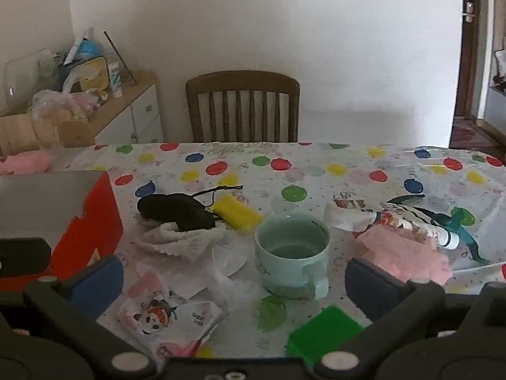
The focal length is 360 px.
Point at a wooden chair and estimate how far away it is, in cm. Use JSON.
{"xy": [243, 107], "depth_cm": 139.4}
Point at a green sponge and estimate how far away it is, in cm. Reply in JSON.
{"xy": [323, 333], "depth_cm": 31.3}
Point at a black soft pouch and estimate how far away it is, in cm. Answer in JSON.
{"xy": [175, 212], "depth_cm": 48.6}
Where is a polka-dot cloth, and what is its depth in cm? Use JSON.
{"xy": [340, 166], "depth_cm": 66.9}
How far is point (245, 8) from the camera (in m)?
1.24
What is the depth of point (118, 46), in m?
1.33
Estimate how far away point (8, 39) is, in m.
0.90
